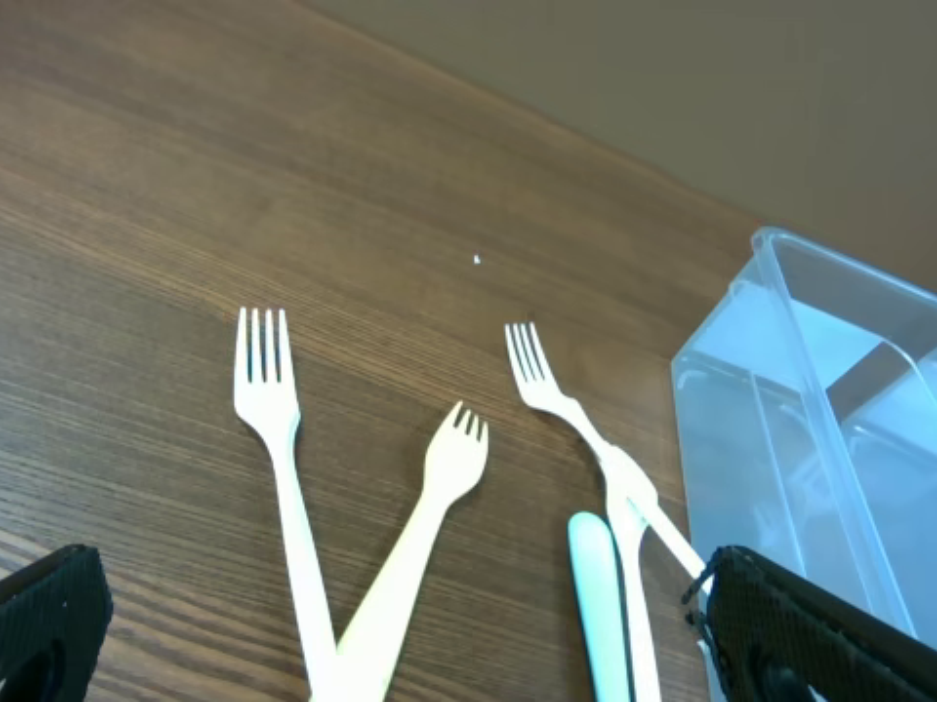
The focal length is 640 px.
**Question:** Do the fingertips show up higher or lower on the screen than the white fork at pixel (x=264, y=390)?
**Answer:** Lower

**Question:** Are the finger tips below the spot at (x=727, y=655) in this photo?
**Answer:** No

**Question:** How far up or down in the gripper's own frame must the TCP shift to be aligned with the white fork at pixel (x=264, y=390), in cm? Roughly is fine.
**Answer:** down by 6

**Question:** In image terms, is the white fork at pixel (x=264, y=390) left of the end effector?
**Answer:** Yes

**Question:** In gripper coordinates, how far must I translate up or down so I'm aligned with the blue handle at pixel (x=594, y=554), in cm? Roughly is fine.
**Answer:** down by 12

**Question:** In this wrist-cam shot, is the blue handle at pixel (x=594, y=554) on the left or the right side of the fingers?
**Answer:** right

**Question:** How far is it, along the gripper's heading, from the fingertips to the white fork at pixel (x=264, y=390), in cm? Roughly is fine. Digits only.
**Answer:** 16

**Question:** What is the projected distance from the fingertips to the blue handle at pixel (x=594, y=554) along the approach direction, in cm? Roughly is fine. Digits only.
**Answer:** 13

